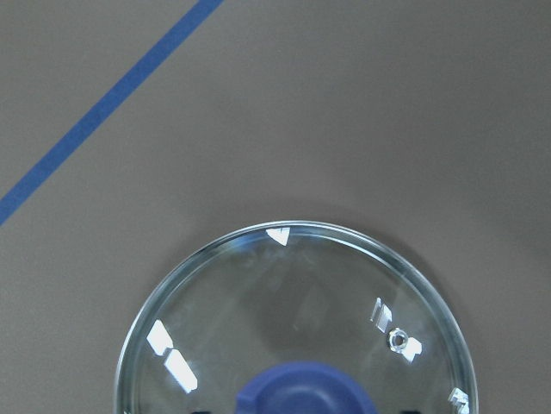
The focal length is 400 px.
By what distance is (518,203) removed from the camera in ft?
0.711

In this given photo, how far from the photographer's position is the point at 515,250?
0.706 ft

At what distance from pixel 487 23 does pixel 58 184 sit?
0.833 feet

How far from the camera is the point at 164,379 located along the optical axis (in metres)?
0.207

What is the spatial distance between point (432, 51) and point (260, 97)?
0.100 m

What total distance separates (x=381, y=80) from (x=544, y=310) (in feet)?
0.499

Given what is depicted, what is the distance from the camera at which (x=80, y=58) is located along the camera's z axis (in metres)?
0.221

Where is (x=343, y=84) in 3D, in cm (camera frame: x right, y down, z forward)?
(3.7, -6.9, 22.1)

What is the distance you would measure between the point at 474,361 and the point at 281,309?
0.106 meters

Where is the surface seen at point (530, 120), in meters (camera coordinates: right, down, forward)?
(0.141, -0.049, 0.220)

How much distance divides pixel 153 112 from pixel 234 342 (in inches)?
5.18

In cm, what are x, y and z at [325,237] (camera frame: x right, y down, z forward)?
(2.6, 1.5, 21.3)

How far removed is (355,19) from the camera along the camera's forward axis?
22.4cm

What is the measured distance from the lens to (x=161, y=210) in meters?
0.216

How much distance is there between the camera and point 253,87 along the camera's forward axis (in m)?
0.221

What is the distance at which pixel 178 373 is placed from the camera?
0.208m

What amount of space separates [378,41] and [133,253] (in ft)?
0.582

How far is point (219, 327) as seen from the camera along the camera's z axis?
0.691 ft
